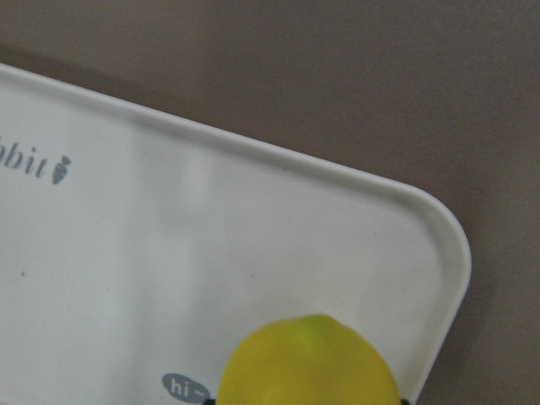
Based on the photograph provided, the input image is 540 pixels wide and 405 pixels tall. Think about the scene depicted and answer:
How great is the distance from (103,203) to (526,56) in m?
0.193

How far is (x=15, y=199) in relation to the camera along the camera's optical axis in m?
0.209

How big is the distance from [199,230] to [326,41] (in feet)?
0.331

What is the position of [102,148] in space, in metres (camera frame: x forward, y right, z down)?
(0.190, -0.082, -0.025)

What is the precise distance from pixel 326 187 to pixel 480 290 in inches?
3.05

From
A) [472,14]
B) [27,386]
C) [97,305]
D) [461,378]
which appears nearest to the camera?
[472,14]

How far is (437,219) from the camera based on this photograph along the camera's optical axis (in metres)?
0.153

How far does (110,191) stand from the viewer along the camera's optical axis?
0.636 feet

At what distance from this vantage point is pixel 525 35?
0.459 feet

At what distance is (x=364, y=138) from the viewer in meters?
0.161

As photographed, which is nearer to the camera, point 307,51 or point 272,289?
point 307,51

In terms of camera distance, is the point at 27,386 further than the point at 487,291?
Yes

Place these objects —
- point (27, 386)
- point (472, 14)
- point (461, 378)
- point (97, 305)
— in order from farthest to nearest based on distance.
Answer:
point (27, 386), point (97, 305), point (461, 378), point (472, 14)

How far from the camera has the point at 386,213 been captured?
0.536ft

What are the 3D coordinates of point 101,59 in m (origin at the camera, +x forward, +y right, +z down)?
(0.181, -0.079, -0.066)

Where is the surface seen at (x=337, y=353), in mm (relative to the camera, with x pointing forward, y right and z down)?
(130, 22, 51)

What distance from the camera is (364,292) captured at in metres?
0.173

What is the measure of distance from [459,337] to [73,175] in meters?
0.197

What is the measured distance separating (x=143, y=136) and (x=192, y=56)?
4.3 cm

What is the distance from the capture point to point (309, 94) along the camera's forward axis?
0.163 metres

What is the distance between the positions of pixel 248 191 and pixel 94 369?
5.57 inches

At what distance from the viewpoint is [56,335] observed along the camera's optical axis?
222 mm
